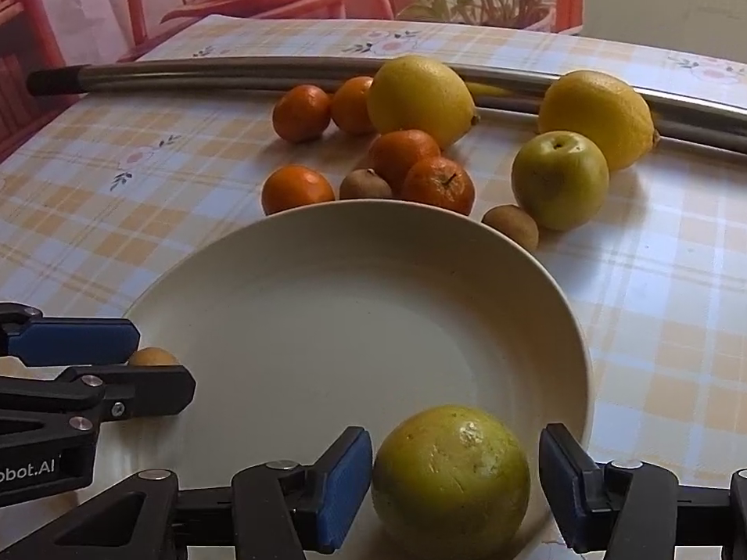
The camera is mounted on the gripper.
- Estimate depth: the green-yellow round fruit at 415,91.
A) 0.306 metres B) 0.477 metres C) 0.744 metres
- A) 0.306 metres
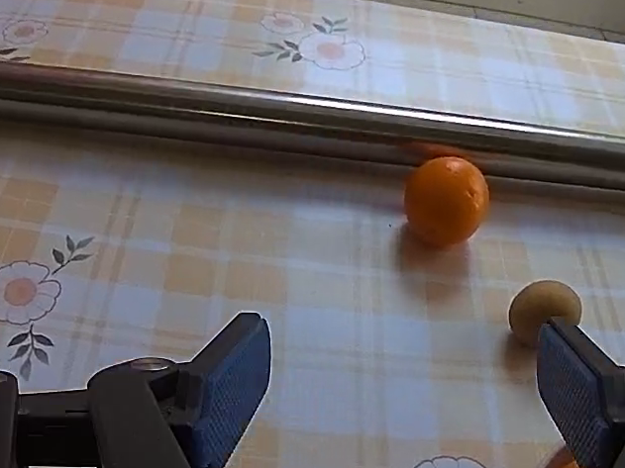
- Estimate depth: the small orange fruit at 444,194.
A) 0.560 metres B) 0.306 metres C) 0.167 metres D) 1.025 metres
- B) 0.306 metres
